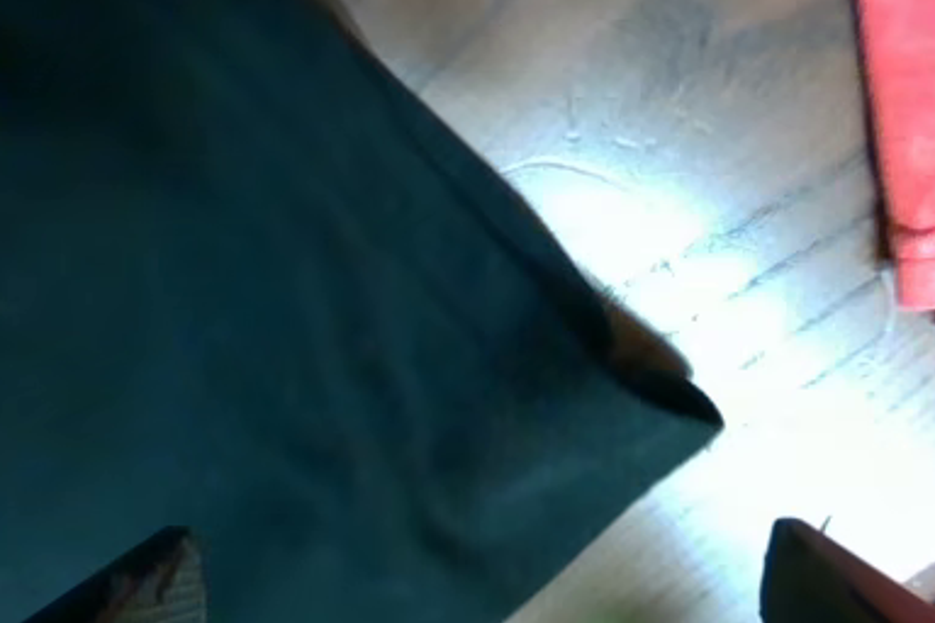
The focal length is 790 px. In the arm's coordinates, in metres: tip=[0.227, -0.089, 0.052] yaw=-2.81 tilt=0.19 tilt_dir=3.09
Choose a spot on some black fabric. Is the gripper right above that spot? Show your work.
Black fabric: at (135, 288)
Where the gripper would land: (419, 319)
Gap right in the picture ≈ -0.050 m
Gap up in the picture ≈ 0.011 m
Picture right, in the arm's axes = (cos(yaw), sin(yaw)) = (cos(-2.81), sin(-2.81)) = (-0.946, -0.326)
Picture up, in the arm's axes = (-sin(yaw), cos(yaw)) = (0.326, -0.946)
Move = gap right × picture right + gap up × picture up = -0.050 × (-0.946, -0.326) + 0.011 × (0.326, -0.946) = (0.051, 0.006) m
Goal = tip + move = (0.227, -0.089) + (0.051, 0.006) = (0.278, -0.083) m
Distance to move = √(0.051² + 0.006²) = 0.051 m
Lined up (within 0.02 m)? 0.051 ≥ 0.02, so no
